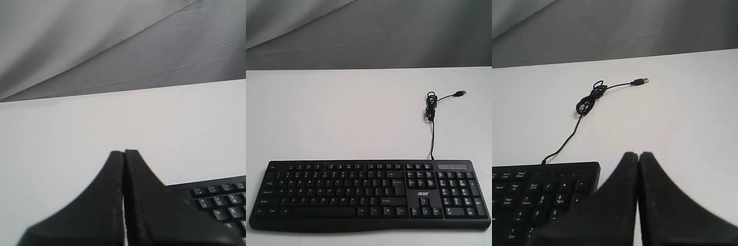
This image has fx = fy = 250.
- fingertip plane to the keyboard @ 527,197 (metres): 0.134
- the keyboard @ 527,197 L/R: left
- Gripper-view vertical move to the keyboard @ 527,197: down
